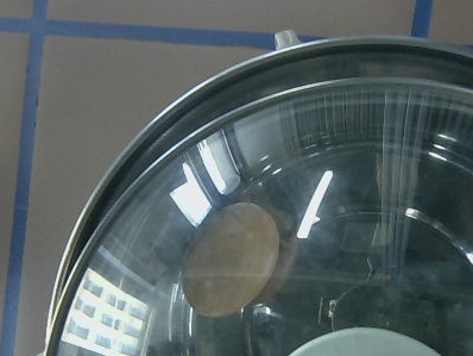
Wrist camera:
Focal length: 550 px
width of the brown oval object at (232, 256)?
3.4 cm
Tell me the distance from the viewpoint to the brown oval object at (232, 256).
21.9 cm
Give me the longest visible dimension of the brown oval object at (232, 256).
5.0 cm
